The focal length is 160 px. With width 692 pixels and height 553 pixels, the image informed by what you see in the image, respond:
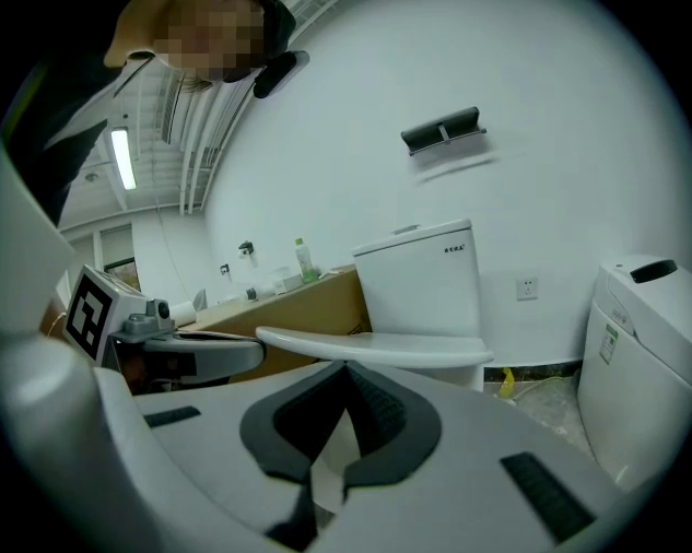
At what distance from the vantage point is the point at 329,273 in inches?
29.06

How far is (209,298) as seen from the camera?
2.749 metres

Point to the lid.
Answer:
[372,344]

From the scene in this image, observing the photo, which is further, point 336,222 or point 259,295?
point 336,222

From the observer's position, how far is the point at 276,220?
1.185 metres

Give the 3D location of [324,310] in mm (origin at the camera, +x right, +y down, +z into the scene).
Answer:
(-62, 98, 461)

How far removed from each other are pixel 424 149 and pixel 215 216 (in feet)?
9.854

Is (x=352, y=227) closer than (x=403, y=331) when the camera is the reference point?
No

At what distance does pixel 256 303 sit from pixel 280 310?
98 millimetres

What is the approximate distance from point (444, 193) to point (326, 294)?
1.824 feet

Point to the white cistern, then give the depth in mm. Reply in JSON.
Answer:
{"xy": [420, 286], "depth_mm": 426}

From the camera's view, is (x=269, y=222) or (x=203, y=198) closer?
(x=269, y=222)

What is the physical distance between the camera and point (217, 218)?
2.182 metres

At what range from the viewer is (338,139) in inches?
28.08

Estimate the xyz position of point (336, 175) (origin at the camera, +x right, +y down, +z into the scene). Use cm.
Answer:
(-5.1, -52.2, 77.9)

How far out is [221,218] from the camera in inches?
80.25

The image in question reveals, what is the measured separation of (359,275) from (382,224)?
0.984 feet

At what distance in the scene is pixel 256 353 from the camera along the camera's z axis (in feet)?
0.427

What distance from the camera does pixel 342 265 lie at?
89.5cm
